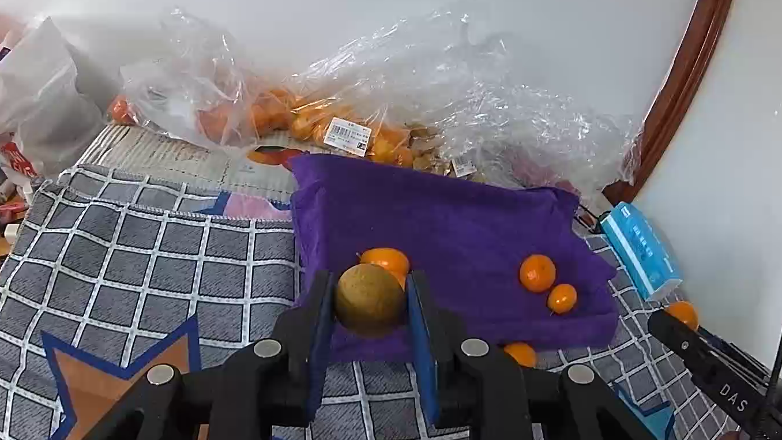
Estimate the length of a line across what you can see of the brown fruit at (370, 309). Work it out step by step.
True size ~ 2.4 cm
Edges: (370, 263), (370, 337)
Size in pixels = 337 - 263 = 74 px
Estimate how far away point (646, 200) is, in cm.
61.9
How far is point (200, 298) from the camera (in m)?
0.242
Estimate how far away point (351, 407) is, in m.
0.210
